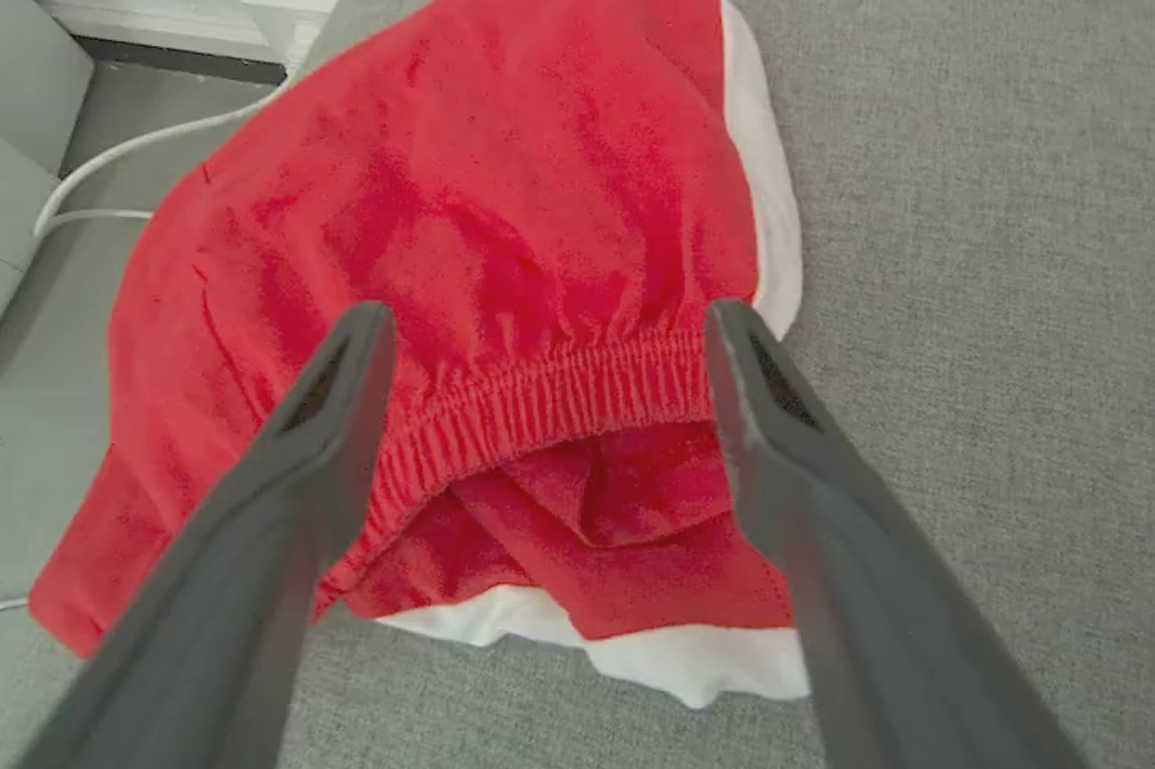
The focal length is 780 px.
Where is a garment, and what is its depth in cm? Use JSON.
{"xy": [457, 200], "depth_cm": 19.5}
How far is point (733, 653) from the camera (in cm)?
16.5
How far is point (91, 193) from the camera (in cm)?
79.6
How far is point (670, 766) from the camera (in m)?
0.167
